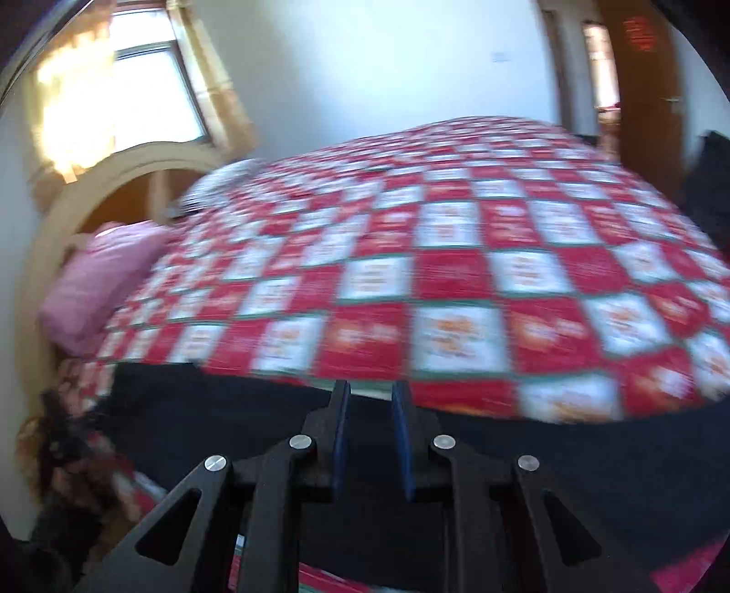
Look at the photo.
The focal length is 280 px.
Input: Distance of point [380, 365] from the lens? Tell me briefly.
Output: 26.4cm or so.
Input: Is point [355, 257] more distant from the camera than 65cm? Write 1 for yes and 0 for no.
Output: 0
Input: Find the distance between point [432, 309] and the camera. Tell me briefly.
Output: 29.7cm, roughly.
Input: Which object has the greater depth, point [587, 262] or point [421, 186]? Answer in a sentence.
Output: Point [421, 186] sits farther back.
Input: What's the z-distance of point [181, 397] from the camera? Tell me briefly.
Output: Approximately 28.6cm.
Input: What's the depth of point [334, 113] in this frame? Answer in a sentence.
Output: The depth is 187.8cm.
